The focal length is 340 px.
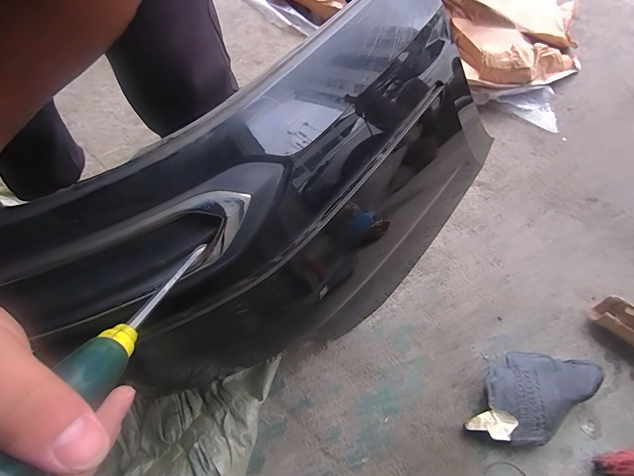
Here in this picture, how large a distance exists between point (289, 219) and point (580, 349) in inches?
26.76

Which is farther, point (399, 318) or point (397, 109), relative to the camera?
point (397, 109)

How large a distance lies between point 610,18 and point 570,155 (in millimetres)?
942

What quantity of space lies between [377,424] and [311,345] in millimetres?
199

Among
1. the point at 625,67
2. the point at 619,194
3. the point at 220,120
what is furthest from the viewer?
the point at 625,67

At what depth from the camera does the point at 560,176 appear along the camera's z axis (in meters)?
1.013

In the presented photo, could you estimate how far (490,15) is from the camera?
149.2 centimetres

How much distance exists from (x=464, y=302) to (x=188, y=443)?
63.8 cm

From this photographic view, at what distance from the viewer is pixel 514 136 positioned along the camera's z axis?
1110mm

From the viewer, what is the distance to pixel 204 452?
55.1 centimetres

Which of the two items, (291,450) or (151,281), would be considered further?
(291,450)

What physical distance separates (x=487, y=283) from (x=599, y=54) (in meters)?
1.105

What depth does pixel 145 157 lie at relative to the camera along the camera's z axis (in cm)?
33.1

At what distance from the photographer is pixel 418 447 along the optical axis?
0.616 m

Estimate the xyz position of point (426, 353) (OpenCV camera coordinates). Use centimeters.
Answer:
(23.6, 24.9, 71.7)

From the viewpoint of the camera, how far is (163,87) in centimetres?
41.7

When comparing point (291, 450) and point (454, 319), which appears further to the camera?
point (454, 319)

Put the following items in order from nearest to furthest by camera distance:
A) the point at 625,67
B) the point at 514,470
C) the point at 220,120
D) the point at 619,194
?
the point at 220,120, the point at 514,470, the point at 619,194, the point at 625,67

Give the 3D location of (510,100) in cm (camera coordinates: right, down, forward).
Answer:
(66.3, -46.9, 116.0)

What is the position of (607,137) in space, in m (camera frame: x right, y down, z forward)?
(0.915, -0.316, 1.063)

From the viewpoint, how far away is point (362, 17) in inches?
17.65

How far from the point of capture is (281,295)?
0.597 m

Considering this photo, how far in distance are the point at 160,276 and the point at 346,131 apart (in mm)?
896
